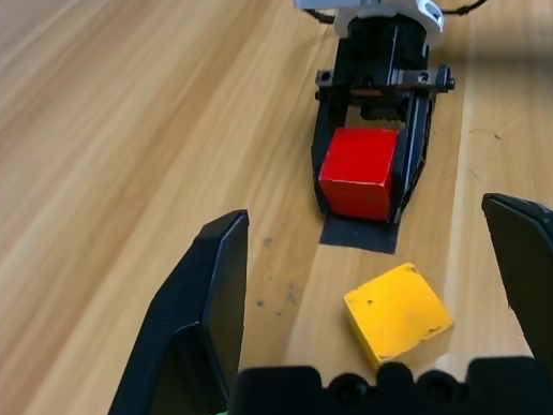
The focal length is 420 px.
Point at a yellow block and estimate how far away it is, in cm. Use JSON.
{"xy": [397, 312], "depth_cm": 20.7}
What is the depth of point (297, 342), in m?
0.243
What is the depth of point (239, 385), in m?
0.062
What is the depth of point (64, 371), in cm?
25.0
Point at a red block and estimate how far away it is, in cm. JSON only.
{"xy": [354, 178], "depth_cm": 25.0}
